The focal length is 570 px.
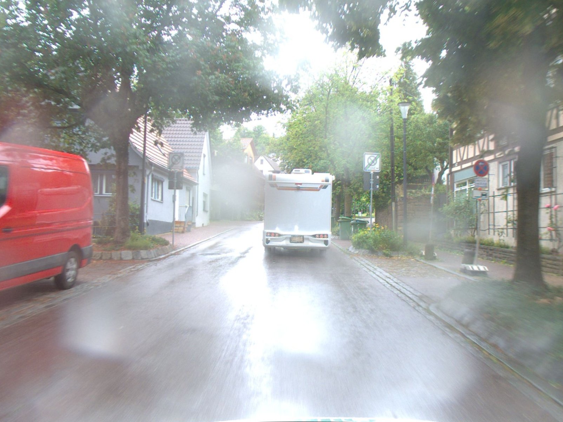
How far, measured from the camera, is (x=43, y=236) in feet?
31.2

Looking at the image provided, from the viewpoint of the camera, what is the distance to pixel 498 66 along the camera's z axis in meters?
10.6

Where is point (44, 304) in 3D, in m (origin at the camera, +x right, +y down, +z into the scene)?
(-3.79, 1.43, 9.26)

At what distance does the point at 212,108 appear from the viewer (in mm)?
16323

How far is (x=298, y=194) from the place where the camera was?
59.6ft

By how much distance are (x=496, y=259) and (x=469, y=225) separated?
15.4 ft

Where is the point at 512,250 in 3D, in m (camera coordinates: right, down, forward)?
(6.68, 1.10, 16.20)

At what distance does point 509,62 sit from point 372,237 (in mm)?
10964

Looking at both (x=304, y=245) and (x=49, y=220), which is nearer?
(x=49, y=220)

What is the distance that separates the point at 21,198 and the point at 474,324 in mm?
6831

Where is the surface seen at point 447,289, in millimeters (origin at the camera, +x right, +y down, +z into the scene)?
(3185, 1450, 10819)

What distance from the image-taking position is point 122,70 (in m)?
14.2

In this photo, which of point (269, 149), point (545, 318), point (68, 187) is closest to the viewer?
point (545, 318)

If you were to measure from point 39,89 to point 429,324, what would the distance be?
45.3 feet

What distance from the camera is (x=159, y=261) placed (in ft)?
53.9

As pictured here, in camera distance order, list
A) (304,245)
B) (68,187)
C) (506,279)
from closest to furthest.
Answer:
(506,279)
(68,187)
(304,245)

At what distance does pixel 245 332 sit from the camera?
7.08 m

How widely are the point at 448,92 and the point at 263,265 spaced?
21.5 ft

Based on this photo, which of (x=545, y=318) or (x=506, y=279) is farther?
(x=506, y=279)

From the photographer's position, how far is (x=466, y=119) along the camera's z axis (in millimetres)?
11240

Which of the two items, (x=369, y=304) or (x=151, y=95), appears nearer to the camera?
(x=369, y=304)

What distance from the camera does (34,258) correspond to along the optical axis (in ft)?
30.6

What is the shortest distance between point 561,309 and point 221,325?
421 centimetres
